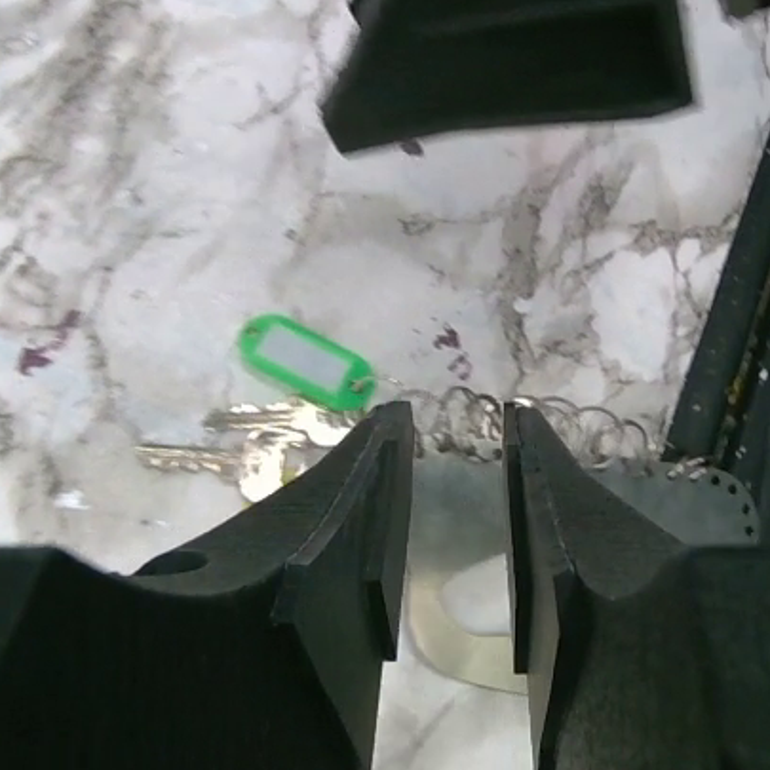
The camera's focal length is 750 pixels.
* **camera depth of the keys:** 245 mm
* **width of the green tag:** 22 mm
* **physical length of the green tag:** 49 mm
* **sensor-to-green tag distance:** 259 mm
